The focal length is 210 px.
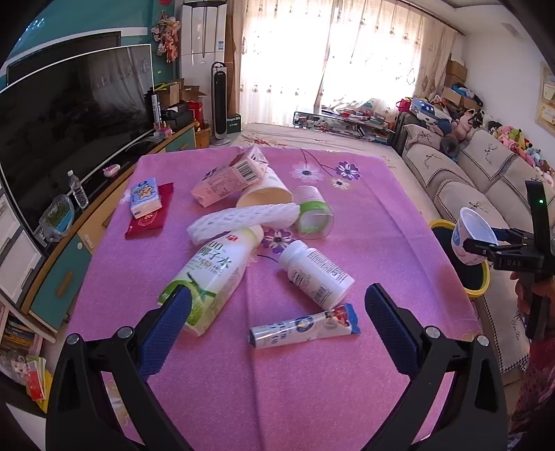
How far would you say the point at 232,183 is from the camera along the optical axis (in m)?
0.298

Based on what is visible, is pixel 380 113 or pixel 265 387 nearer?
pixel 265 387

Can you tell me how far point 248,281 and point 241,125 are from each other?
9.128 ft

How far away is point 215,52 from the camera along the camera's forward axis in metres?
1.705

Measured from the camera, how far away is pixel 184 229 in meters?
0.302

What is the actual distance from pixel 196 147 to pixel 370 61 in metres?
2.394

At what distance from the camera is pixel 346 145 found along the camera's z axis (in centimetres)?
201.6

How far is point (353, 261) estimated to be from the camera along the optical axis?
0.928 ft

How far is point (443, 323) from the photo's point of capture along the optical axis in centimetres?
20.7

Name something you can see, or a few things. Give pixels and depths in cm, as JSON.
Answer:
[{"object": "pill bottle", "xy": [316, 274], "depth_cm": 21.4}, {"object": "wrapper", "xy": [305, 326], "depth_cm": 18.4}]

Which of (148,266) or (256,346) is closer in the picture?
(256,346)

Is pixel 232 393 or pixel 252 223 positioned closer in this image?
pixel 232 393

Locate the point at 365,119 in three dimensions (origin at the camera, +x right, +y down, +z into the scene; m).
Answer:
(1.114, -1.349, 2.238)

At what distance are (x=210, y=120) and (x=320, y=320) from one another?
2509 mm

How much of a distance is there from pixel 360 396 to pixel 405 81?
3.196 meters

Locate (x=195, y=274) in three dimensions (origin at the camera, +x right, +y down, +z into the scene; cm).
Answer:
(-7.7, 4.5, 19.3)

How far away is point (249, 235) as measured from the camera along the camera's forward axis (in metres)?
0.250

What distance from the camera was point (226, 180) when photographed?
0.969ft
